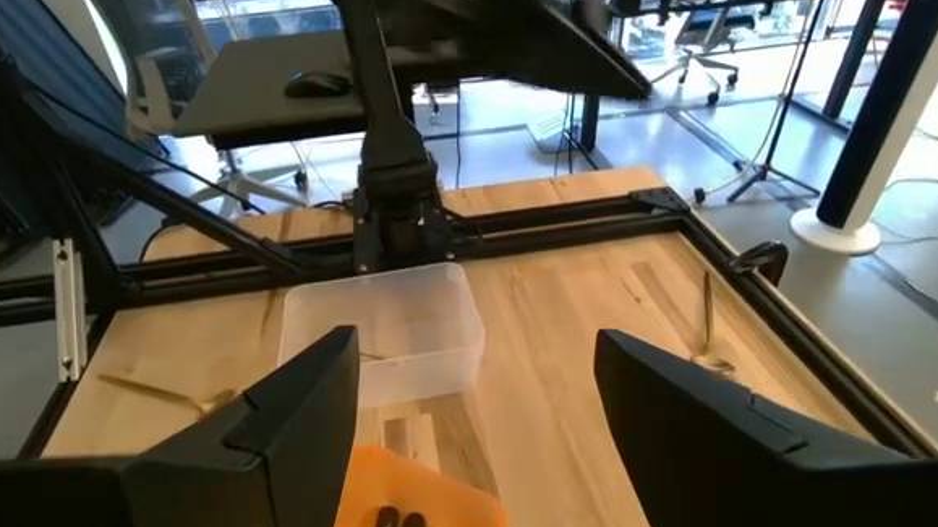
What's the left-right separation from the fingertips to the orange tray at column 389, row 479? No need to be exact. -> 0.05 metres left or so.
Report the distance the orange tray at column 389, row 479 lies ahead of the fingertips along the gripper's heading. No need to be exact. -> Looks like 0.22 metres.
Give the vertical distance between the gripper's pointing direction and the orange tray at column 389, row 479 in the hand-mounted camera view. No need to be exact. -> Moving 0.25 metres down aligns it.
